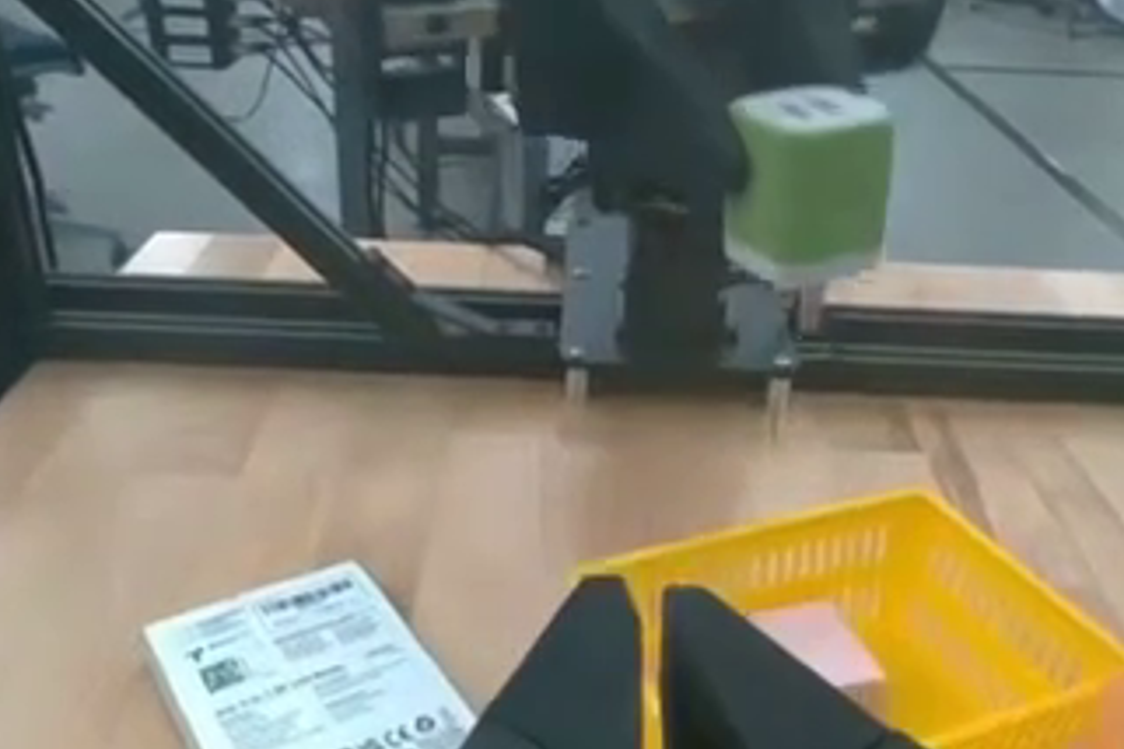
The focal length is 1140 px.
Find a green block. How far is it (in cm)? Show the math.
Location: (807, 218)
Endpoints: (802, 285), (815, 90)
Size in the image = √((815 - 802)² + (285 - 90)²) = 195 px
Physical size ≈ 4.8 cm
Depth = focal length × physical size / size in the image = 1140 × 4.8 / 195 = 28.1 cm
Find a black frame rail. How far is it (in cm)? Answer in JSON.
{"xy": [355, 323], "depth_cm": 62.1}
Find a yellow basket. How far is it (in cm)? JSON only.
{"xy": [992, 656], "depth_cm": 40.1}
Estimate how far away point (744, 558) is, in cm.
40.7
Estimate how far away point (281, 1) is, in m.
1.817
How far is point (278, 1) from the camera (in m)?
1.817
